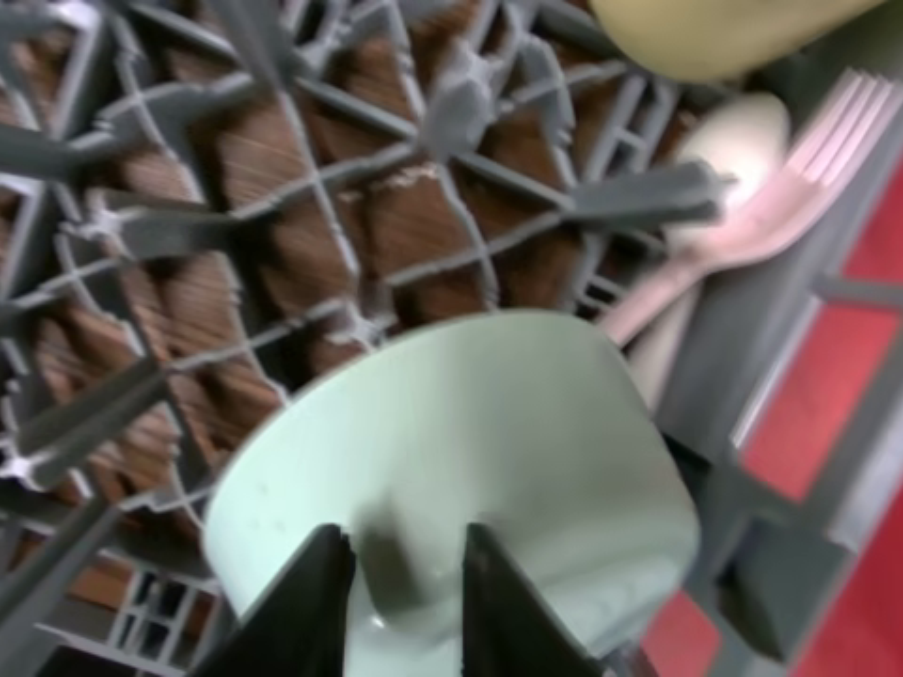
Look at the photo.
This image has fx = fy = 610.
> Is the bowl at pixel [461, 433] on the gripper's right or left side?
right
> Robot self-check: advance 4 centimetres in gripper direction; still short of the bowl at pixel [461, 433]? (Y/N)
N
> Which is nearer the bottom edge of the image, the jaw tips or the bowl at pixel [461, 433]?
the jaw tips
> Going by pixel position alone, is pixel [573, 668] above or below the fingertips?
below
